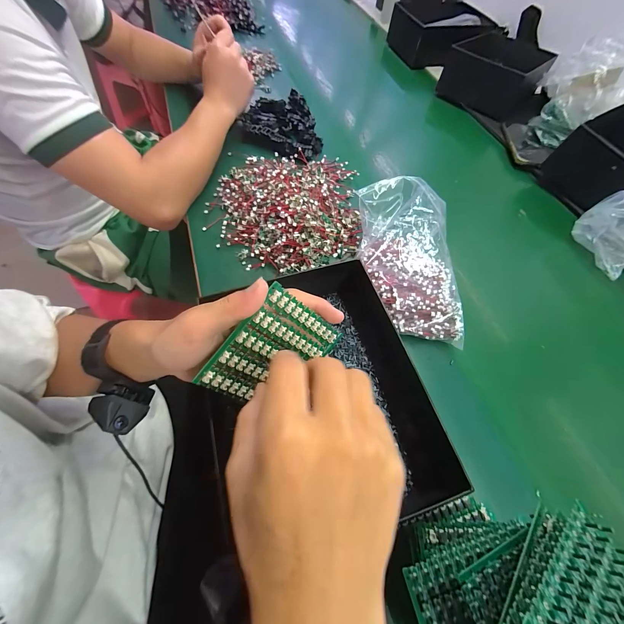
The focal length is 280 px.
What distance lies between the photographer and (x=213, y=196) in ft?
1.593

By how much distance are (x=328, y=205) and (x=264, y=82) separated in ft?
1.495

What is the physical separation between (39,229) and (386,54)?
3.461ft

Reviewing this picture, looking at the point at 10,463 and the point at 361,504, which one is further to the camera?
the point at 10,463

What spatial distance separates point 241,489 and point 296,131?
1.990ft

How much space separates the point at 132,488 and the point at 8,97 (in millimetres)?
485

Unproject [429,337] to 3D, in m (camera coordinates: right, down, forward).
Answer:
(0.151, 0.033, 0.365)

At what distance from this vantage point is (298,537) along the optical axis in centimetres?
11.0

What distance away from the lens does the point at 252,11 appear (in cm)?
81.3

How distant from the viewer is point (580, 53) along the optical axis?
65.4 centimetres

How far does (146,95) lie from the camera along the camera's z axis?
128.0 cm

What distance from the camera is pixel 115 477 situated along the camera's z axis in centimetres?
36.2

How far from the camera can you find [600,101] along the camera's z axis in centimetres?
61.2

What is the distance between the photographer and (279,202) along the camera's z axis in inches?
16.90

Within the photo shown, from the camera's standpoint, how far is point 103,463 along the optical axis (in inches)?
14.51

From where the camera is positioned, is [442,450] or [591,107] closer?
[442,450]

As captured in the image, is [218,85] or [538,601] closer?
[538,601]

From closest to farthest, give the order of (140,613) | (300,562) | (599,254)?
1. (300,562)
2. (140,613)
3. (599,254)

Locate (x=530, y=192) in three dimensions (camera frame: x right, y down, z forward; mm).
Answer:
(465, -254, 606)

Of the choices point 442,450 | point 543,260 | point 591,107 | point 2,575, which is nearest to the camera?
point 2,575

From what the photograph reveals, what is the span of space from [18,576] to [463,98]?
3.365ft

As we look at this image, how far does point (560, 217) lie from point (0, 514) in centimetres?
82.7

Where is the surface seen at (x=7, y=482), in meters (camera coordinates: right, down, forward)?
(-0.217, 0.121, 0.202)
